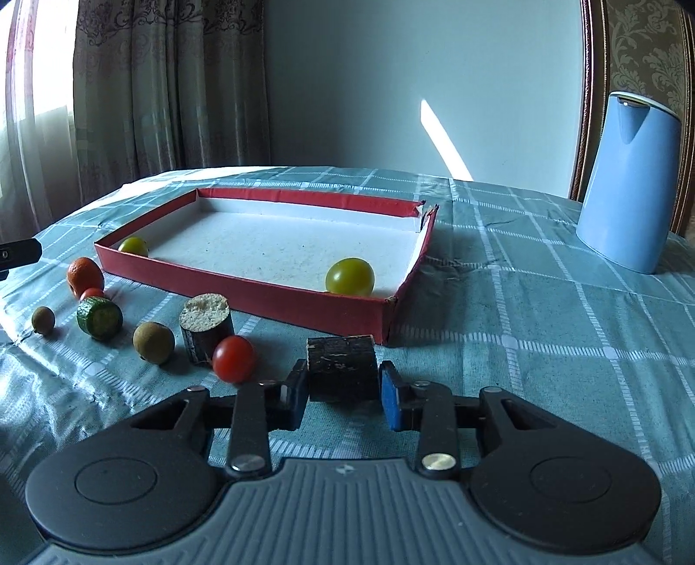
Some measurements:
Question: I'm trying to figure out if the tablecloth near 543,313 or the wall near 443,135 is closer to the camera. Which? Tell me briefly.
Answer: The tablecloth sits closer.

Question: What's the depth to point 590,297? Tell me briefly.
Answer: Somewhere near 0.244 metres.

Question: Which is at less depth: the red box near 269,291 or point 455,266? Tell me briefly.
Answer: the red box near 269,291

